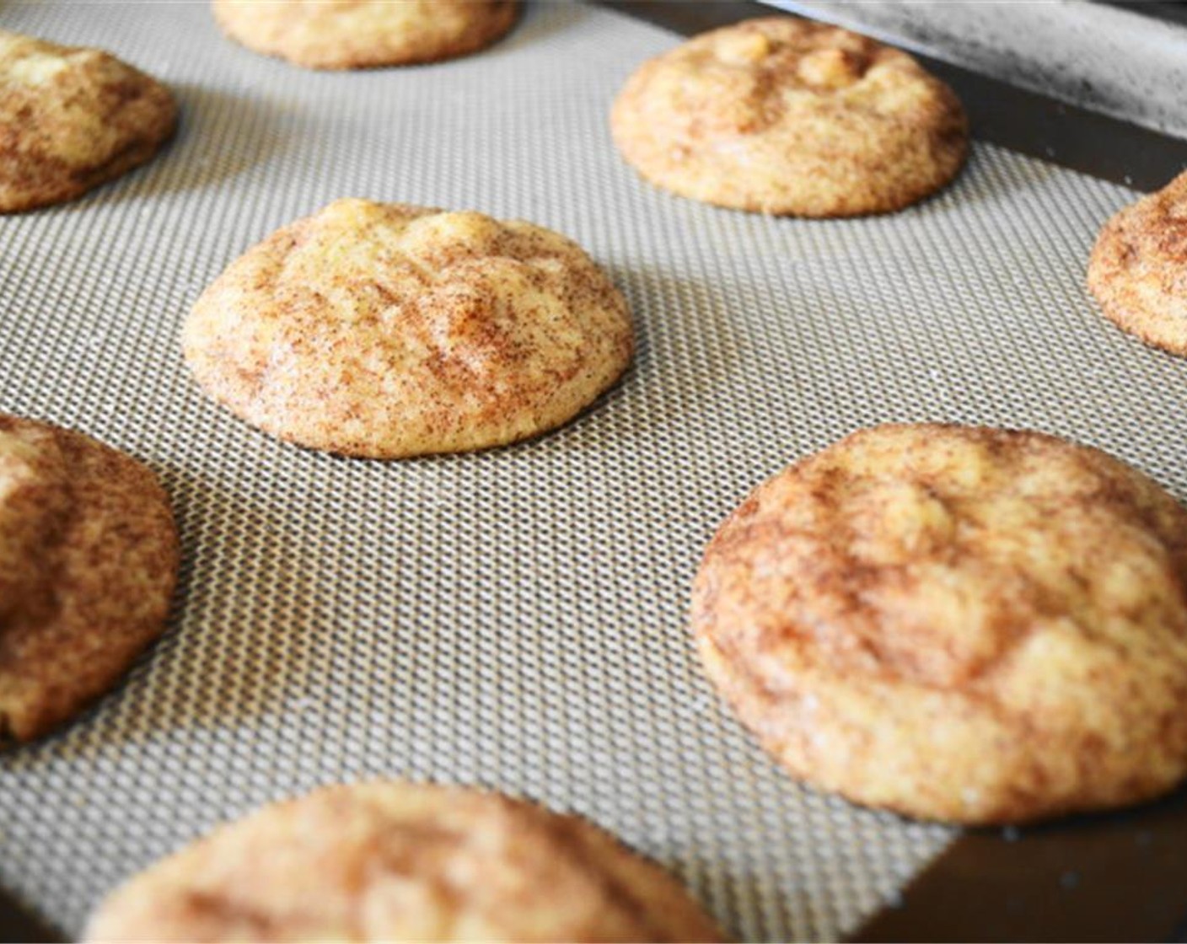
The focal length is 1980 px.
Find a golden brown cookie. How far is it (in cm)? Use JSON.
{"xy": [407, 331], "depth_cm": 32.5}
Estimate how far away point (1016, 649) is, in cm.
26.7
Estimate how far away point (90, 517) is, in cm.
29.5
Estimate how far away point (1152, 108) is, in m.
0.39
